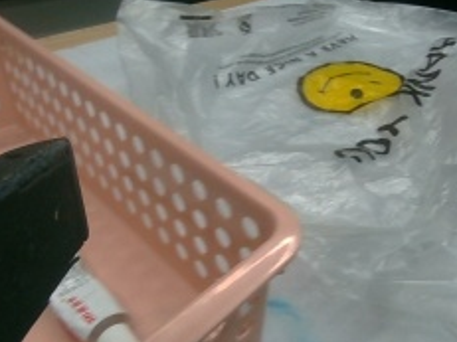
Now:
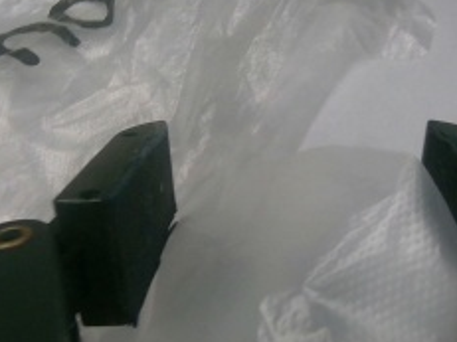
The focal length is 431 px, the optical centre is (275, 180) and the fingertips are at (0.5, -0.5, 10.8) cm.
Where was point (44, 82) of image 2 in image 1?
[363, 169]
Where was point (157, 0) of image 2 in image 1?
[414, 146]
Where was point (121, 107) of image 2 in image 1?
[398, 185]
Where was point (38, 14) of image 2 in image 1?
[352, 144]
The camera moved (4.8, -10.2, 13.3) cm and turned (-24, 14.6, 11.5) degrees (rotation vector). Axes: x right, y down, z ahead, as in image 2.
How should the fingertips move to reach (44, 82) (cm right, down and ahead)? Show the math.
In image 1: (363, 169)
Lens distortion: small
Corrected for the turn = (363, 169) rotated by (24, -14.6, -11.5) degrees = (231, -31)
Parallax in x = 231 - 44 = 187 px
Pixels from centre = 231 - 275 = -44 px
Depth = (focal length * move right - pixels from centre * move ahead) / parallax = (431 * 4.8 - (-44) * 13.3) / 187 = (2068.8 - (-585.2)) / 187 = 2654 / 187 = 14.2 cm
Right of the camera = (x - centre x) * depth / focal length = (44 - 275) * 14.2 / 431 = -7.6 cm
Down from the camera = (y - centre y) * depth / focal length = (82 - 180) * 14.2 / 431 = -3.2 cm
Offset = (right, down, depth) - fingertips = (-7.6, -3.2, 14.2) - (0.5, -0.5, 10.8) = (-8.1, -2.7, 3.4) cm
Between the fingers? no
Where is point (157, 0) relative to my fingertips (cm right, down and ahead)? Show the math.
In image 1: (414, 146)
Lens distortion: small
Corrected for the turn = (414, 146) rotated by (24, -14.6, -11.5) degrees = (280, -67)
Parallax in x = 280 - 157 = 123 px
Pixels from centre = 280 - 275 = 5 px
Depth = (focal length * move right - pixels from centre * move ahead) / parallax = (431 * 4.8 - 5 * 13.3) / 123 = (2068.8 - 66.5) / 123 = 2002.3 / 123 = 16.3 cm
Right of the camera = (x - centre x) * depth / focal length = (157 - 275) * 16.3 / 431 = -4.5 cm
Down from the camera = (y - centre y) * depth / focal length = (0 - 180) * 16.3 / 431 = -6.8 cm
Offset = (right, down, depth) - fingertips = (-4.5, -6.8, 16.3) - (0.5, -0.5, 10.8) = (-5.0, -6.3, 5.5) cm
Between the fingers? no
